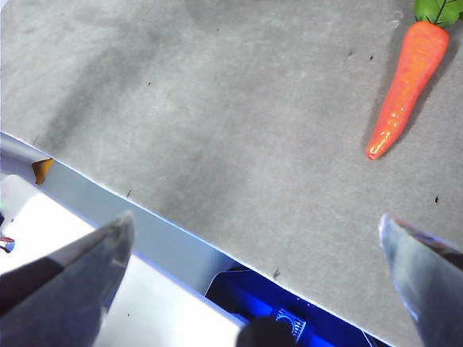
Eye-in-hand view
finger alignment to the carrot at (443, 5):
right 0.170m; up 0.082m
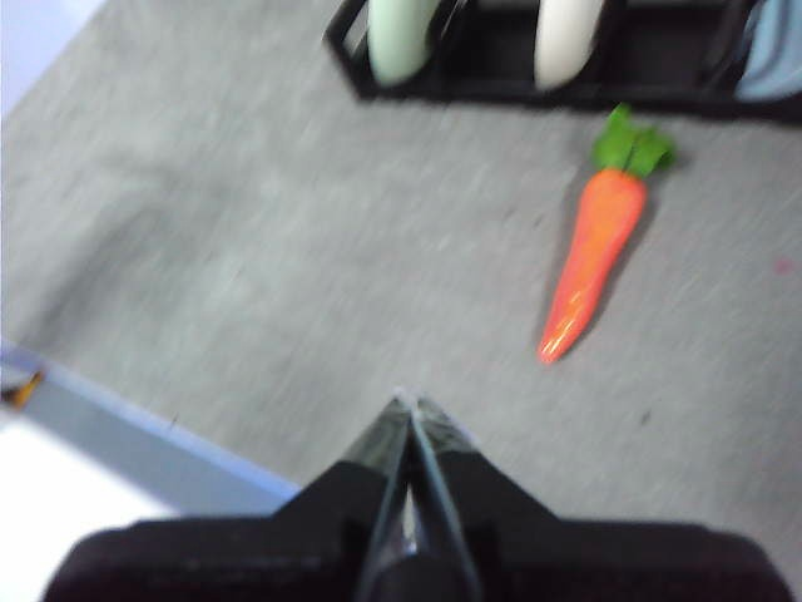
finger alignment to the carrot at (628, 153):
right 0.147m; up 0.026m
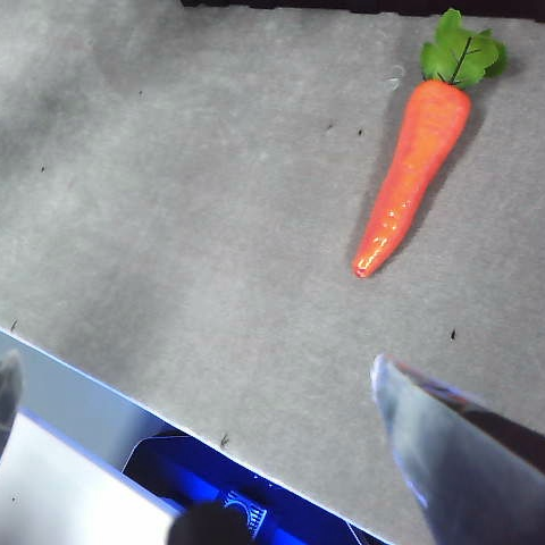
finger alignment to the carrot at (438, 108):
right 0.154m; up 0.050m
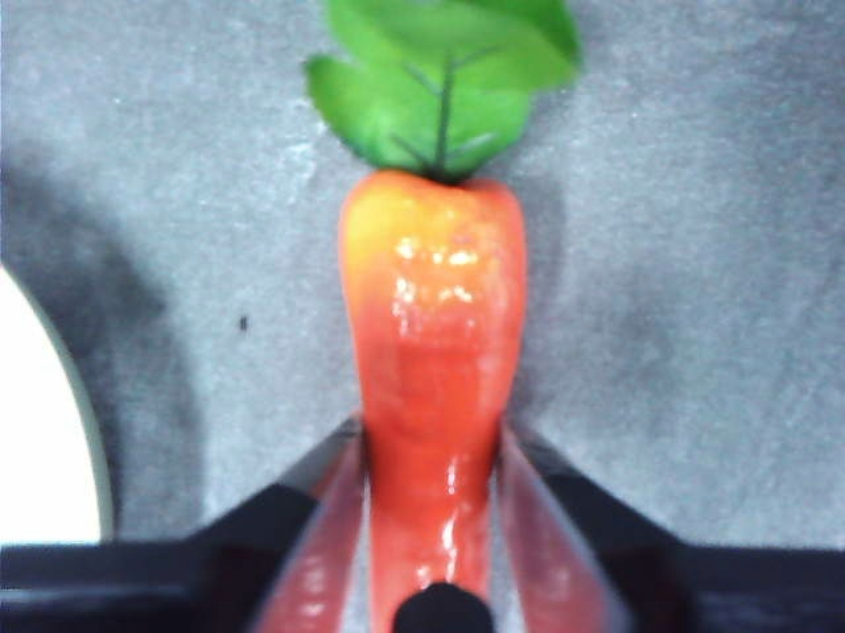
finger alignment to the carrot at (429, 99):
left 0.001m; up 0.069m
